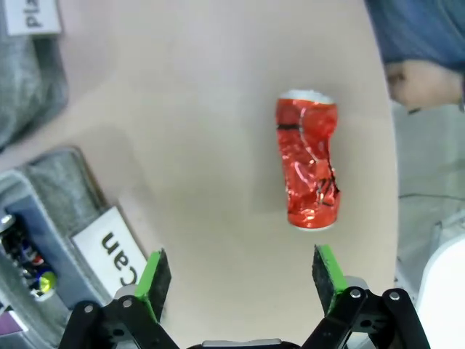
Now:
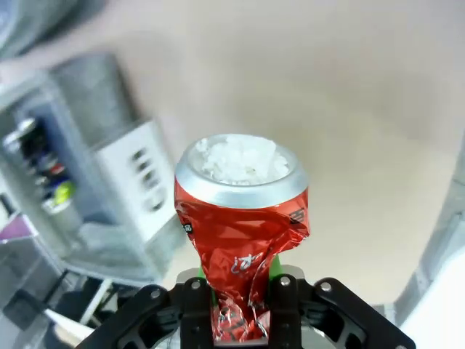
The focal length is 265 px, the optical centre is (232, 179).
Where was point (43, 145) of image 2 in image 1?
[22, 239]
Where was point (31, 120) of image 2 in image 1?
[9, 217]
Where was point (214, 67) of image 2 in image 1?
[160, 153]
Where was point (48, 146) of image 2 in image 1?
[27, 240]
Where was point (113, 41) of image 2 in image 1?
[73, 139]
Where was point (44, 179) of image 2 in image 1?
[27, 270]
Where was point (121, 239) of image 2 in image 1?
hidden
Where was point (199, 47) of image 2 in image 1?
[144, 137]
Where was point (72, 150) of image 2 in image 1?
[49, 241]
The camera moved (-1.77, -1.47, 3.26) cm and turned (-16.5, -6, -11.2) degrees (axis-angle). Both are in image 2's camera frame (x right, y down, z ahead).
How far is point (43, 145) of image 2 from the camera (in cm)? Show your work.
Match in image 1: (22, 239)
Lens distortion: too large to triangulate
Depth ≈ 29.7 cm
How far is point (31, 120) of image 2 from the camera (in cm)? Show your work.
Match in image 1: (9, 217)
Lens distortion: too large to triangulate
Depth ≈ 28.3 cm
